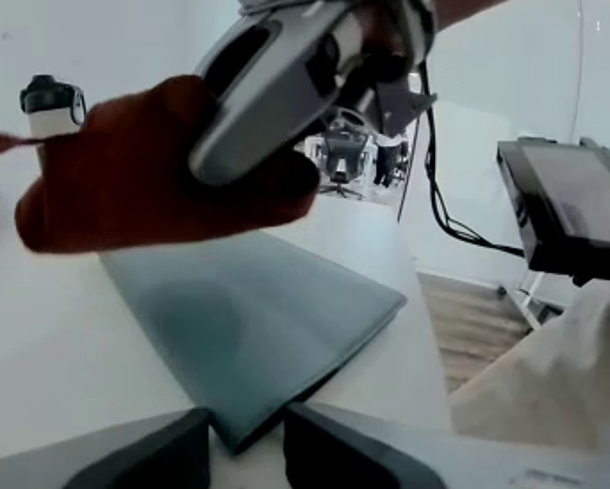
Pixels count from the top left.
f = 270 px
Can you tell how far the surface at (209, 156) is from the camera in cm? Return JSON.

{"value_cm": 11}

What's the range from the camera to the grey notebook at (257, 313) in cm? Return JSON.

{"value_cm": 16}

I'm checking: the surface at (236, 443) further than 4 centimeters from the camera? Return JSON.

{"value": true}

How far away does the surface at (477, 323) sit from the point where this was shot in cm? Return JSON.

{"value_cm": 171}

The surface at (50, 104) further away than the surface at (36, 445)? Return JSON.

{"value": true}

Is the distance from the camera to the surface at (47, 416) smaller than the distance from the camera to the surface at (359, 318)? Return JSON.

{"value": true}

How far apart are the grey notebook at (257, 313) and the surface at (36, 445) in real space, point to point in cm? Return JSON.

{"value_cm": 14}

